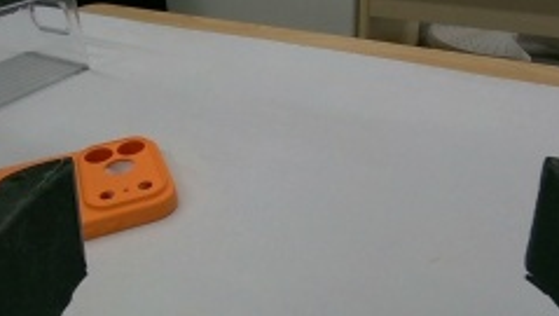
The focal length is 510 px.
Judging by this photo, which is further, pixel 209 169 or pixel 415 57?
pixel 415 57

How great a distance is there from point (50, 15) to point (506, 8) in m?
1.269

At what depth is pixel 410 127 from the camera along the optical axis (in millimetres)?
339

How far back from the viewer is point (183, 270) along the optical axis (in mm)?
235

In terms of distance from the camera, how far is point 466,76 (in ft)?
1.324

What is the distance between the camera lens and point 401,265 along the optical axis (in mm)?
234

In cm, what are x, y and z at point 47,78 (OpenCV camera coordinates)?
(-19.7, -6.8, 42.3)

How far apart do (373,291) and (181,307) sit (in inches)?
3.25

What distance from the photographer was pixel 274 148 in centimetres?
32.5

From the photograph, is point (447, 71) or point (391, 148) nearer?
point (391, 148)

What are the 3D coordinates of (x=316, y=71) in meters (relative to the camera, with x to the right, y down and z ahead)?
(0.031, -0.072, 0.426)

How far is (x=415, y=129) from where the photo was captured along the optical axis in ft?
1.105

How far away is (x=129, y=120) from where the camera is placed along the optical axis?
1.192 feet

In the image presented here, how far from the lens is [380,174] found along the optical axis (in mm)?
296

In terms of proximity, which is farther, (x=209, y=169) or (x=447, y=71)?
(x=447, y=71)

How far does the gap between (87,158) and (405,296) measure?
7.61 inches

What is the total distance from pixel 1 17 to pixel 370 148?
0.292 m

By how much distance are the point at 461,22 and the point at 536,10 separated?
0.189 m

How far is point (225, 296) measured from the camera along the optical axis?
222 millimetres

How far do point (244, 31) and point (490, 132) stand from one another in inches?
13.24

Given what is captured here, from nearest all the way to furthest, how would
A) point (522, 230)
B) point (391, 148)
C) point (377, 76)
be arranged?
point (522, 230)
point (391, 148)
point (377, 76)

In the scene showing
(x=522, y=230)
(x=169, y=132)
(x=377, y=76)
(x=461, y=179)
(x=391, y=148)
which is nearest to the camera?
(x=522, y=230)

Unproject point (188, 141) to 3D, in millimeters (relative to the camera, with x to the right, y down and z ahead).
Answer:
(-60, -11, 334)
